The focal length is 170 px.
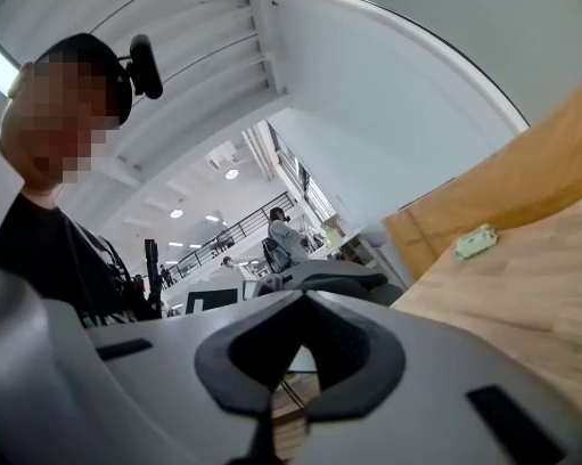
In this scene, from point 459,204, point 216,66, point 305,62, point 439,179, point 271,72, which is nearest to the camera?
point 459,204

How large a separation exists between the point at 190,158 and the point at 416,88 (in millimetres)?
2172

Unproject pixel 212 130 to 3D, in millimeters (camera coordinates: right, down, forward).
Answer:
(-908, -1110, 1627)

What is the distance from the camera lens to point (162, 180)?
1776 mm

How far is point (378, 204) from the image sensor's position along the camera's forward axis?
53.86 inches

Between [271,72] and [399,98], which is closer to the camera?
[399,98]

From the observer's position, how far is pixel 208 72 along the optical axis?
3.669 feet

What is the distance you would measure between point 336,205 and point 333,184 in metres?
0.468

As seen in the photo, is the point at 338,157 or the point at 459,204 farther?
the point at 338,157

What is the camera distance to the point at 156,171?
5.521ft

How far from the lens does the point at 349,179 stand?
1614mm

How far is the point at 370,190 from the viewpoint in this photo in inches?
53.80

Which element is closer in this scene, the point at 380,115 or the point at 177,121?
the point at 380,115

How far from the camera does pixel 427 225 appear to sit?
839 mm

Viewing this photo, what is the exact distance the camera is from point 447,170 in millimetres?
587

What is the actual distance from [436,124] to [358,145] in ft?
2.229

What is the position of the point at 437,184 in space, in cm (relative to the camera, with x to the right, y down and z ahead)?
(76.4, -22.7, 68.6)

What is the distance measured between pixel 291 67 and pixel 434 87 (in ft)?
4.427

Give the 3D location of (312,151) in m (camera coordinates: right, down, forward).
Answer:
(0.268, -1.027, 1.990)

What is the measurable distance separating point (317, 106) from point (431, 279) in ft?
4.990

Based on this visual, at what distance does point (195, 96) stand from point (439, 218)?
227.2 centimetres

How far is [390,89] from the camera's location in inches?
22.56

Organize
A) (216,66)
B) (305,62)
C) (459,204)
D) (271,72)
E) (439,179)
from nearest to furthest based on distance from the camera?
(459,204) < (439,179) < (305,62) < (216,66) < (271,72)
